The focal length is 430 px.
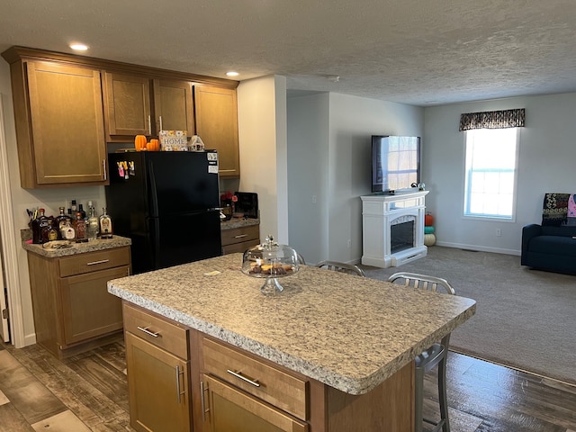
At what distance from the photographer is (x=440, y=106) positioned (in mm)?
7391

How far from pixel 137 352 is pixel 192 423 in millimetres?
474

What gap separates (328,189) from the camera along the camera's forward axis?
19.1 feet

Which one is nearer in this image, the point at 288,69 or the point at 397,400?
the point at 397,400

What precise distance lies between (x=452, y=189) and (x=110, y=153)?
5659mm

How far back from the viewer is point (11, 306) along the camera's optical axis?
3553 mm

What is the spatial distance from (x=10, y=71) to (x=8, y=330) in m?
2.11

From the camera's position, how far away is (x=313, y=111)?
585cm

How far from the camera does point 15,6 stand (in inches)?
91.3

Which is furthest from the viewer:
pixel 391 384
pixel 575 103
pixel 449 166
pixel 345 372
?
pixel 449 166

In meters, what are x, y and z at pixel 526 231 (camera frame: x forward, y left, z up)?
(5.83, -3.20, -0.21)

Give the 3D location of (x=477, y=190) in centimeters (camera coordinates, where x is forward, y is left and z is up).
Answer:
(718, -314, 43)

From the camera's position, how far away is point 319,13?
8.26 ft

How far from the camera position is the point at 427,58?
3715 millimetres

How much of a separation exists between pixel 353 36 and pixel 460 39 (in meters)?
0.80

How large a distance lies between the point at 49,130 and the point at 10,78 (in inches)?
21.4

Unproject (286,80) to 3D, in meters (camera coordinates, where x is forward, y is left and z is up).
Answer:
(4.58, 0.01, 1.43)

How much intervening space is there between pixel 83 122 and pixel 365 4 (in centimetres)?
240

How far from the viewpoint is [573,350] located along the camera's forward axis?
3.37 m

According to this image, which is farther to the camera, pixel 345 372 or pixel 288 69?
pixel 288 69

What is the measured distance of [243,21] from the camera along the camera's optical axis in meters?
2.62

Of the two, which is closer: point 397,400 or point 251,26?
point 397,400

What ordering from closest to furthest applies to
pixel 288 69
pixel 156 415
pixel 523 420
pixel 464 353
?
pixel 156 415
pixel 523 420
pixel 464 353
pixel 288 69
